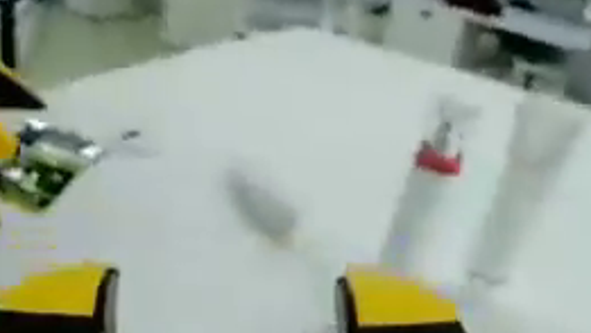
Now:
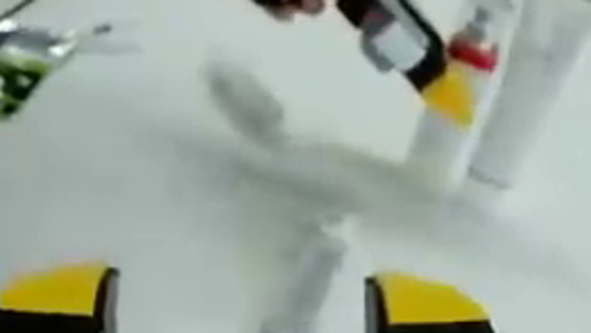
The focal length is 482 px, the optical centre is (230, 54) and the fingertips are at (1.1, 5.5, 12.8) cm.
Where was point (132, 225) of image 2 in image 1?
[156, 313]
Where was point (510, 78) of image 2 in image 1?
[507, 180]
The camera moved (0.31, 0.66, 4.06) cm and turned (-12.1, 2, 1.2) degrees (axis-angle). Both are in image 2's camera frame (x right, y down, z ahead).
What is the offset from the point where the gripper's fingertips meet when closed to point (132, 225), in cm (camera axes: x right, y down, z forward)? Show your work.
In image 1: (156, 313)
Lens distortion: too large to triangulate
Depth by eye: about 29.8 cm
Right of the camera: about -6.4 cm
Down from the camera: about 11.2 cm
From the fingertips = (right, down, depth) - fingertips = (-6.4, 11.2, 29.8) - (1.1, 5.5, 12.8) = (-7.5, 5.7, 17.0) cm
Between the fingers? no
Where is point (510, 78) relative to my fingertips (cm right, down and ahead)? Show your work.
In image 1: (507, 180)
Lens distortion: too large to triangulate
Depth by eye: about 29.2 cm
Right of the camera: about 19.3 cm
Down from the camera: about 1.6 cm
From the fingertips = (right, down, depth) - fingertips = (19.3, 1.6, 29.2) - (1.1, 5.5, 12.8) = (18.2, -3.9, 16.4) cm
Between the fingers? no
